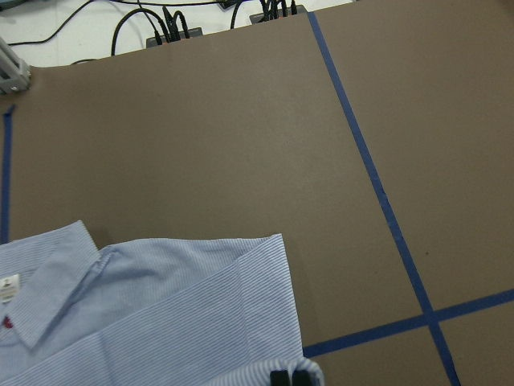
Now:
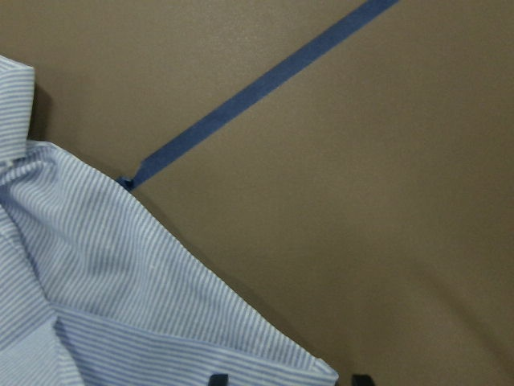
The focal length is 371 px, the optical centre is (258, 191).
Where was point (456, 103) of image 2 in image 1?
out of view
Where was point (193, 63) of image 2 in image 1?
[207, 337]
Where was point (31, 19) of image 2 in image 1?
[134, 268]
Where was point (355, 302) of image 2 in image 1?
out of view
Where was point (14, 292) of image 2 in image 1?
out of view
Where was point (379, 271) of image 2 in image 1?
out of view
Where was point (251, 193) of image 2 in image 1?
out of view
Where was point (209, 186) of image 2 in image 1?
out of view
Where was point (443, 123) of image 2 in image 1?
out of view
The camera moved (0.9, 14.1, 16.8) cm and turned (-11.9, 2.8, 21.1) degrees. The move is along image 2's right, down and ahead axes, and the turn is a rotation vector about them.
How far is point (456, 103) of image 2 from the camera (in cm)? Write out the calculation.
Match in image 1: out of view, so can't triangulate
Depth ≈ 17.7 cm
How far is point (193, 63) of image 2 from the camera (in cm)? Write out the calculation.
Match in image 1: (207, 337)
Lens distortion: small
Without the rotation = (207, 337) rotated by (11.9, -2.8, -21.1) degrees = (232, 267)
Disparity in y = 267 - 63 = 204 px
Pixels from centre = 267 - 191 = 76 px
Depth = (focal length * move down - pixels from centre * move ahead) / disparity = (371 * 14.1 - 76 * 16.8) / 204 = (5231.1 - 1276.8) / 204 = 3954.3 / 204 = 19.4 cm
